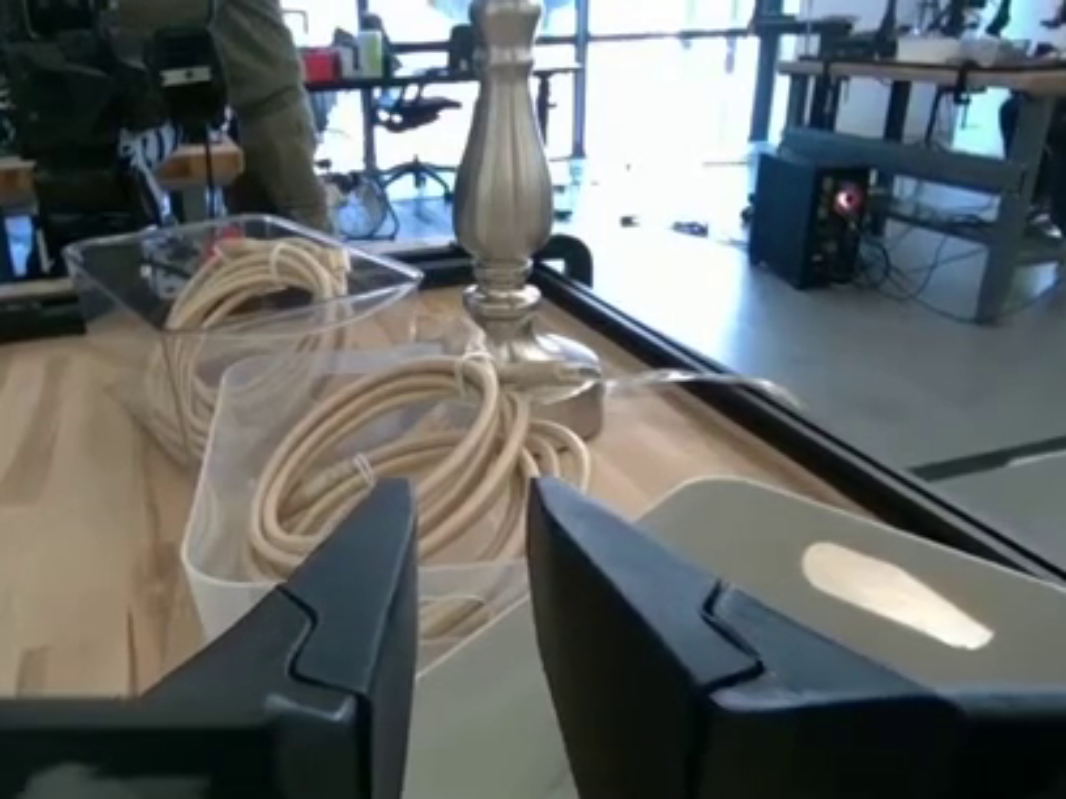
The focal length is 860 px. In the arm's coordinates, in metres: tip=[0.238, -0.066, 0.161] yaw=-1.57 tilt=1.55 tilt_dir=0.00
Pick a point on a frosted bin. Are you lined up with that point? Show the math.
Frosted bin: pixel (884, 599)
Going straight down, the gripper lands: below the image
Error right in the image ≈ 0.137 m
Error up in the image ≈ 0.137 m
Image right, in the arm's axes = (cos(yaw), sin(yaw)) = (cos(-1.57), sin(-1.57)) = (0.001, -1.000)
Image up, in the arm's axes = (-sin(yaw), cos(yaw)) = (1.000, 0.001)
Move = error right * image right + error up * image up = 0.137 * (0.001, -1.000) + 0.137 * (1.000, 0.001) = (0.137, -0.137) m
New position = tip + move = (0.238, -0.066) + (0.137, -0.137) = (0.375, -0.203) m
Distance to move = sqrt(0.137^2 + (-0.137)^2) = 0.194 m
Lined up (within 0.02 m)? 0.194 >= 0.02, so no
